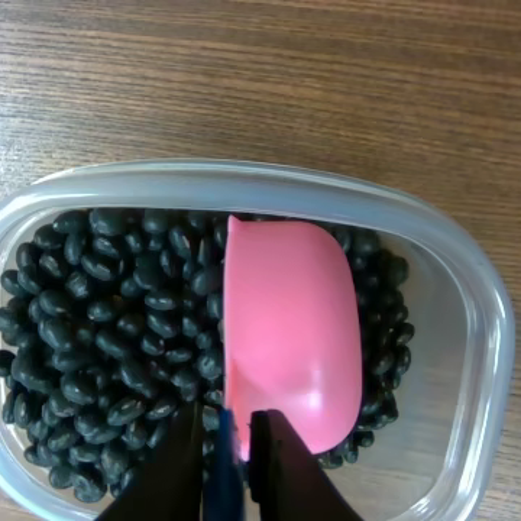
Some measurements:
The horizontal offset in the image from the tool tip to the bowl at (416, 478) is 8.3 cm to the right.
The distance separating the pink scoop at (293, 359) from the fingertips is 3.6 cm.
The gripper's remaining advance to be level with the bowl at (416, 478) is 8.0 cm.
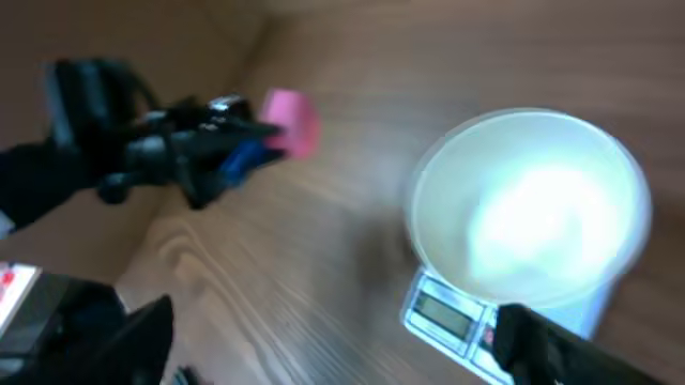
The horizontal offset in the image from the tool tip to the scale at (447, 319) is 10.8 cm to the right.
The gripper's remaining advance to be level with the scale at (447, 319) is 19.2 cm.
